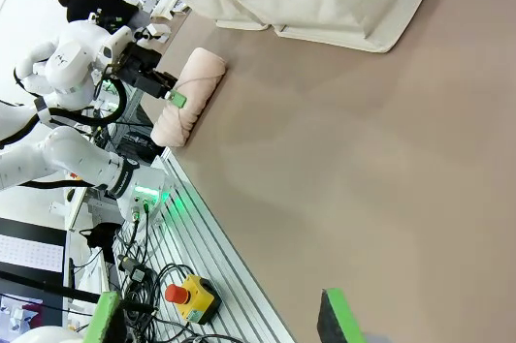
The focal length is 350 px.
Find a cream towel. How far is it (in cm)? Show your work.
Location: (191, 95)
Endpoints: (164, 146), (213, 53)
Size in the image = √((213 - 164)² + (146 - 53)²) = 105 px
Physical size ≈ 21.5 cm
Depth = focal length × physical size / size in the image = 350 × 21.5 / 105 = 71.7 cm
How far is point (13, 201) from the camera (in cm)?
368.4
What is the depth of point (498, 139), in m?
0.243
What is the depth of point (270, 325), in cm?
59.0
